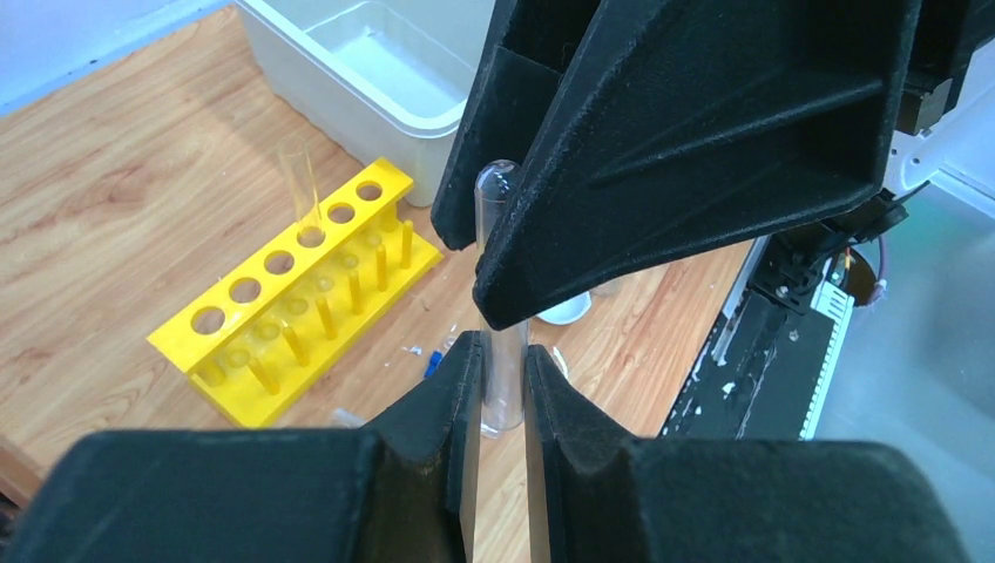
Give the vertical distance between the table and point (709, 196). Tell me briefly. Measured up from the table, point (709, 196) is at 14.5 inches.
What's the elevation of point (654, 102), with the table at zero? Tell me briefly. Point (654, 102) is 15.2 inches above the table.
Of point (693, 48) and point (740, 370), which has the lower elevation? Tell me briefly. The one that's lower is point (740, 370).
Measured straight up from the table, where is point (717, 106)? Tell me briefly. Measured up from the table, point (717, 106) is at 15.2 inches.
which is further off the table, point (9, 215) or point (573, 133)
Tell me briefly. The one that's higher is point (573, 133).
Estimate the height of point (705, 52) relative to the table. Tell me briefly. Relative to the table, the height of point (705, 52) is 15.5 inches.
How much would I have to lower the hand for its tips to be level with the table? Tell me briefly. The tool tip's height over the table is 12.0 inches.
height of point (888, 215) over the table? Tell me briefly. Measured up from the table, point (888, 215) is at 5.0 inches.
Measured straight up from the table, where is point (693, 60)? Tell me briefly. Relative to the table, the height of point (693, 60) is 15.4 inches.
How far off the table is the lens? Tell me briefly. The camera is 17.4 inches above the table.
